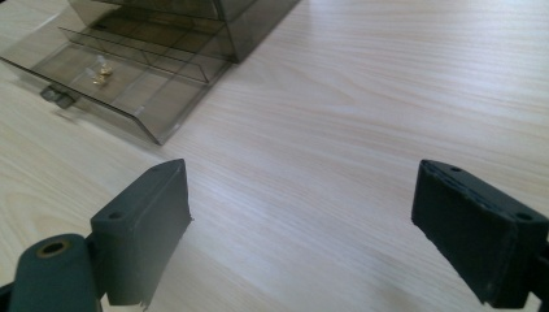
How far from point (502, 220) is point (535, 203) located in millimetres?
108

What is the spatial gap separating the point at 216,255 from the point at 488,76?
20.8 centimetres

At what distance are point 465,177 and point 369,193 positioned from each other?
3.02 inches

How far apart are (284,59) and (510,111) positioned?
0.159 m

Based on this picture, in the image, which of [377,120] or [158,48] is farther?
[158,48]

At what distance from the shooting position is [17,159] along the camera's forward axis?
0.221 meters

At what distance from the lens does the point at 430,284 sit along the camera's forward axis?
124 millimetres

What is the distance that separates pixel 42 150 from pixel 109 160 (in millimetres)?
69

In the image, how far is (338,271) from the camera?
13.3cm

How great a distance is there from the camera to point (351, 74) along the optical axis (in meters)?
0.212

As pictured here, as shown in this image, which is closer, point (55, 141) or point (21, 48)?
point (55, 141)

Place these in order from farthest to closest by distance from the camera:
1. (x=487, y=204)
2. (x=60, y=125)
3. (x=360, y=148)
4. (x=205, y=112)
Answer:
(x=60, y=125), (x=205, y=112), (x=360, y=148), (x=487, y=204)

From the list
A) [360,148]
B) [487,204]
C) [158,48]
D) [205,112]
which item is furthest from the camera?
[158,48]

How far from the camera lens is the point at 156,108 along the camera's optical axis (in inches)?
7.53

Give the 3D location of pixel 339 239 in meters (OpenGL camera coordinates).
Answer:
(0.033, -0.042, -0.142)

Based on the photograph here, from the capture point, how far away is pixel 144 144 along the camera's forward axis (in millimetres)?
204

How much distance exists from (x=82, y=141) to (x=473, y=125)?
0.898 feet

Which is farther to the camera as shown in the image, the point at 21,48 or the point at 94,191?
the point at 21,48

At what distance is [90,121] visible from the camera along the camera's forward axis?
0.232 metres

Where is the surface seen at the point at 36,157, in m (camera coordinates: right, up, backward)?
(-0.184, -0.002, -0.217)

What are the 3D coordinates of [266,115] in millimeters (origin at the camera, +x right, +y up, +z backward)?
(-6, 29, -202)

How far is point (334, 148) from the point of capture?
0.175m

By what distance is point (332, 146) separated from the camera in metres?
0.176
